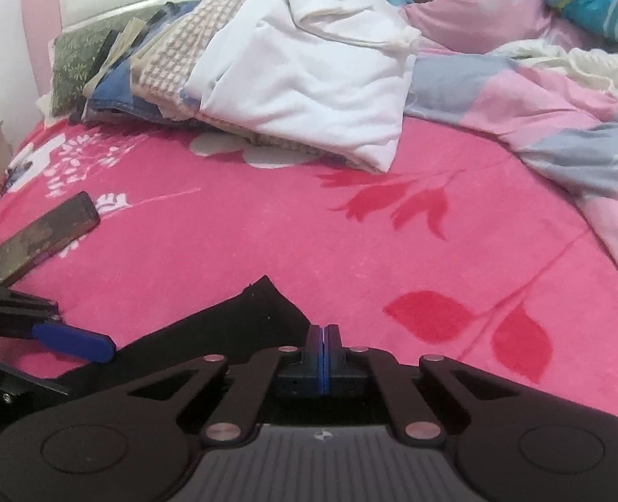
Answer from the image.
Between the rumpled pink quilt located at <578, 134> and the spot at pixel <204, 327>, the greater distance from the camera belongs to the rumpled pink quilt located at <578, 134>.
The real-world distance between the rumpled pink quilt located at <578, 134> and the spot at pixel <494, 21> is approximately 35.6 centimetres.
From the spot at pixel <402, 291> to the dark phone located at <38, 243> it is 33.8 centimetres.
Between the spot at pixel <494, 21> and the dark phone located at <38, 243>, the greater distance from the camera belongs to the spot at pixel <494, 21>.
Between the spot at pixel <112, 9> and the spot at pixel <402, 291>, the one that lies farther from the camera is the spot at pixel <112, 9>.
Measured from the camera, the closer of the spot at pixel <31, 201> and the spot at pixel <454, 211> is the spot at pixel <454, 211>.
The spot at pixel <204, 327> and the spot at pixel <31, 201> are 34.7 centimetres apart.
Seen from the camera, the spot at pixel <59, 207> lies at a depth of 30.6 centimetres.
